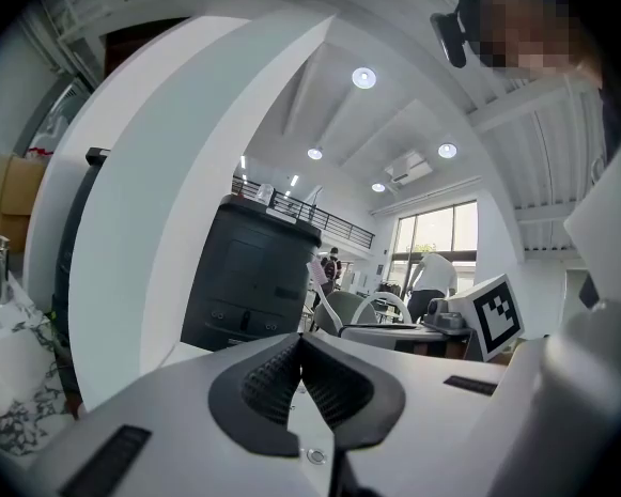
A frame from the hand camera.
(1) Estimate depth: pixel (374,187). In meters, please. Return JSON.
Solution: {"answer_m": 5.765}
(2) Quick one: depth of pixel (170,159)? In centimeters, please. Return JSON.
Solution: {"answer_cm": 19.9}
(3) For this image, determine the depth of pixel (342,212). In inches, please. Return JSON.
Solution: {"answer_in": 256.0}
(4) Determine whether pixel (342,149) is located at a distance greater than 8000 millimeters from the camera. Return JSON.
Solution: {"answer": false}
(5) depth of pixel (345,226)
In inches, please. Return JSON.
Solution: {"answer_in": 260.0}
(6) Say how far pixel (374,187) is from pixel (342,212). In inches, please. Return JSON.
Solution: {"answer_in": 62.1}
